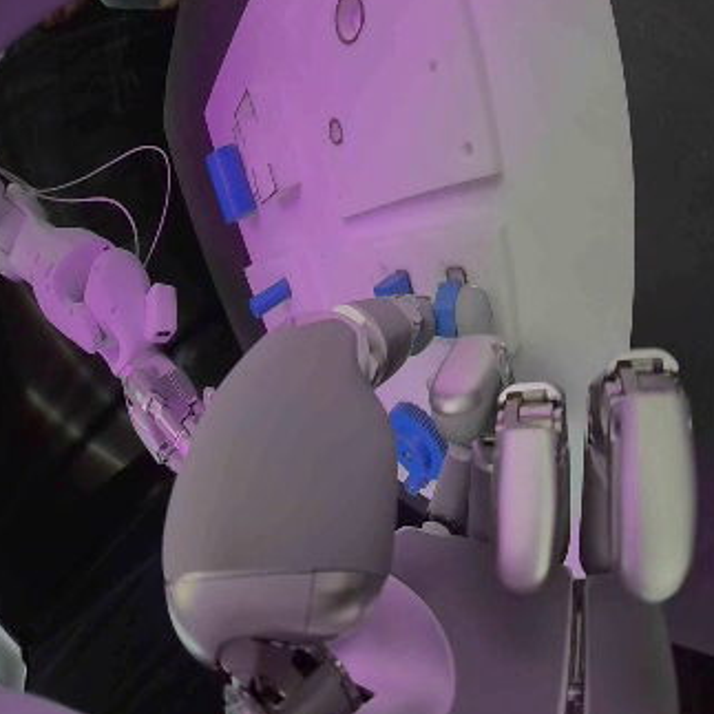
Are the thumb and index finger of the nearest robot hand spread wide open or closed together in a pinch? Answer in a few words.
Closed in a pinch
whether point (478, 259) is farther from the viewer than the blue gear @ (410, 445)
No.
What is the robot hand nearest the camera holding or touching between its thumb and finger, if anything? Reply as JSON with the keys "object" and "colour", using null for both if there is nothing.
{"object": "small block", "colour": "blue"}
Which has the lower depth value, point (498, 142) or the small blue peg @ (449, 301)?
In the depth comparison of point (498, 142) and the small blue peg @ (449, 301), the closer one is point (498, 142).
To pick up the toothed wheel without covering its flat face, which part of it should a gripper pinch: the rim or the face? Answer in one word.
Rim
